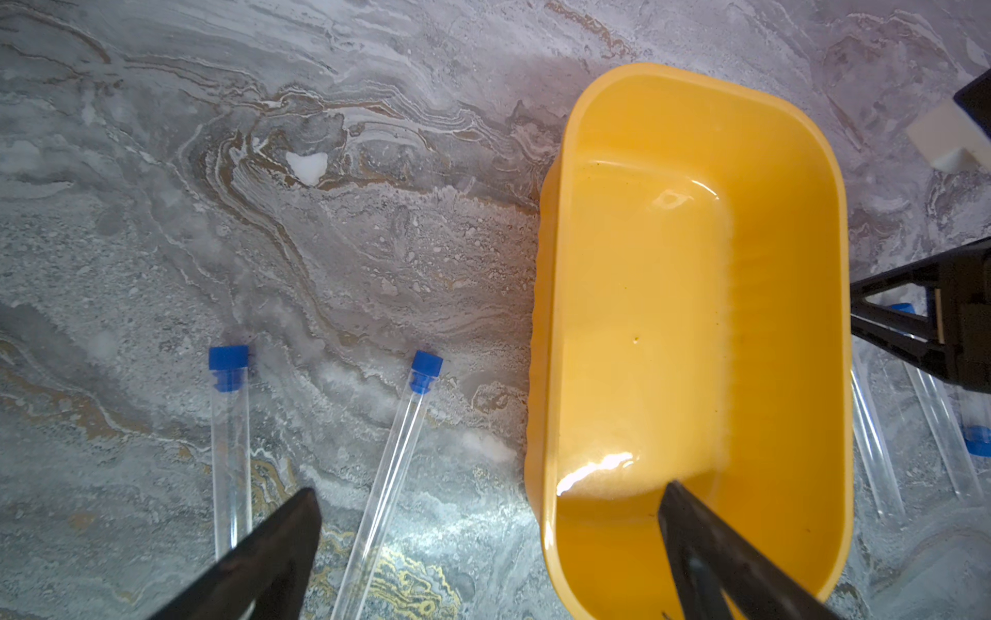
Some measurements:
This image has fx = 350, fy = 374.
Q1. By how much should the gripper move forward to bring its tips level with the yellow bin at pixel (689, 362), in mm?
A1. 128 millimetres along the approach axis.

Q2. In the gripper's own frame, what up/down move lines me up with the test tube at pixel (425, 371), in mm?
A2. For the arm to point straight at the test tube at pixel (425, 371), its up/down shift in the gripper's own frame is 25 millimetres down.

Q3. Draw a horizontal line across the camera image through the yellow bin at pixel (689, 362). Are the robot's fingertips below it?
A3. Yes.

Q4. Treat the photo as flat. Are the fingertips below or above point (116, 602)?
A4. In the photo, the fingertips are above point (116, 602).

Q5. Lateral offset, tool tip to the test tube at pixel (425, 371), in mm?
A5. My estimate is 35 millimetres to the left.

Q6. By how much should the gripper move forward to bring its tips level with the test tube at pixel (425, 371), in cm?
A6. About 8.8 centimetres.

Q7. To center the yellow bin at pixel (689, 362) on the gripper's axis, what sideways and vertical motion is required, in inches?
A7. Move 5.2 inches to the right and 1.9 inches down.

